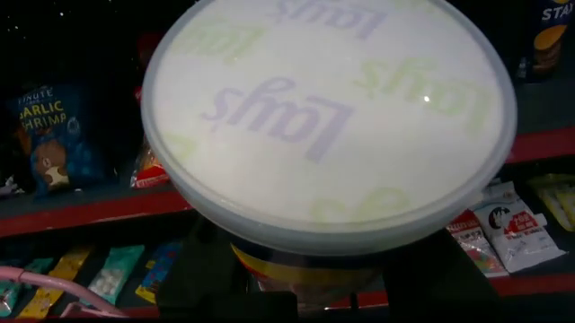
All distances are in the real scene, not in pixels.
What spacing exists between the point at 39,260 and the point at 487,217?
1477 mm

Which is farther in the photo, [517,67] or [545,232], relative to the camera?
[545,232]

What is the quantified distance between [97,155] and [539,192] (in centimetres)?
111.3

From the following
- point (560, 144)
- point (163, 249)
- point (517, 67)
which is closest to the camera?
point (560, 144)

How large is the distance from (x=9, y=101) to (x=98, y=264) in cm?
61.2

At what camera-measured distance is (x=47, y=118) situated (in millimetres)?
615

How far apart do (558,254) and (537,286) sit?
0.309 feet

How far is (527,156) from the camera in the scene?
0.434 m

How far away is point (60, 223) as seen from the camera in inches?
23.55

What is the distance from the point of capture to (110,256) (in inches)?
38.75

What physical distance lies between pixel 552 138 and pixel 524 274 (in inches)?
16.72

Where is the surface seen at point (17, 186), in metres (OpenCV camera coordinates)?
(-0.622, 0.040, 0.668)

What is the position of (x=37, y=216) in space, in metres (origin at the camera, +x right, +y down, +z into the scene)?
(-0.521, 0.100, 0.603)

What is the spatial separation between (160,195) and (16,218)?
13.47 inches

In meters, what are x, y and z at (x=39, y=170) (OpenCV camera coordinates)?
(-0.521, 0.005, 0.609)

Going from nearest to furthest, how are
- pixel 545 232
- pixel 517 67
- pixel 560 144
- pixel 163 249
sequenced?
pixel 560 144 → pixel 517 67 → pixel 545 232 → pixel 163 249

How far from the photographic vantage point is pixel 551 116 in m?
0.449

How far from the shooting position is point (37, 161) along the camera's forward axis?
2.000 ft

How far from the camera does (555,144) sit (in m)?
0.427

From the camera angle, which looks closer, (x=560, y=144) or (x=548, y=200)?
(x=560, y=144)

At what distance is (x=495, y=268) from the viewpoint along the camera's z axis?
69.2 cm

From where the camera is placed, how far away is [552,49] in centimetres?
51.0
